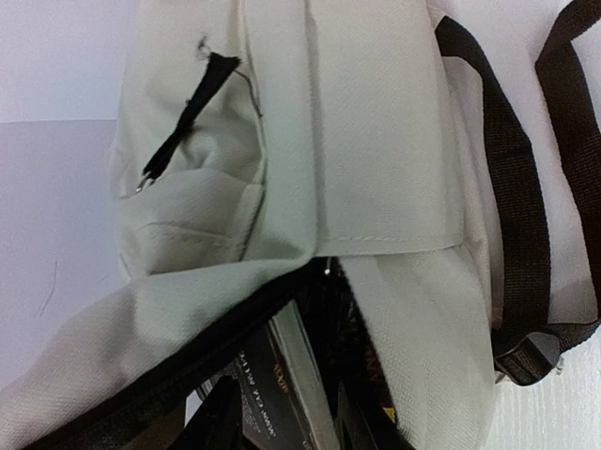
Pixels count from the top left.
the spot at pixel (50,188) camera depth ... 542 mm.
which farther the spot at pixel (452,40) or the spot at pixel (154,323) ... The spot at pixel (452,40).
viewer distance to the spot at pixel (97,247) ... 575 mm.
